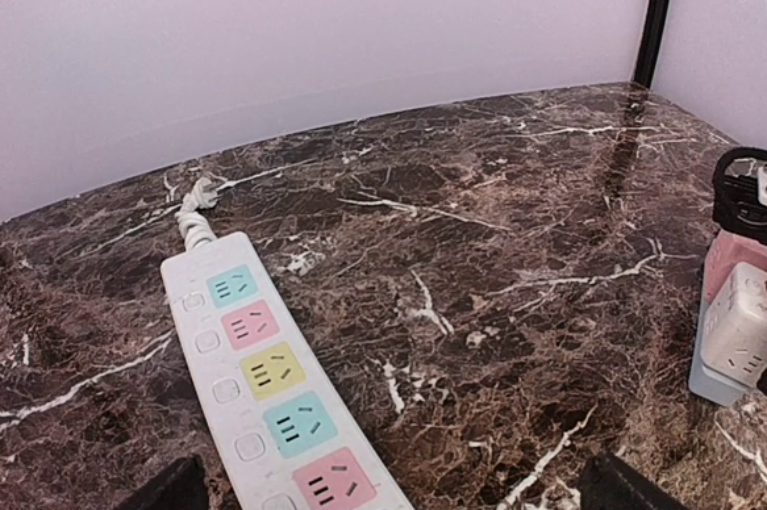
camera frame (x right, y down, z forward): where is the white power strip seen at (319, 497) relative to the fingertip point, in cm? -3.8, 7.2, 11.2
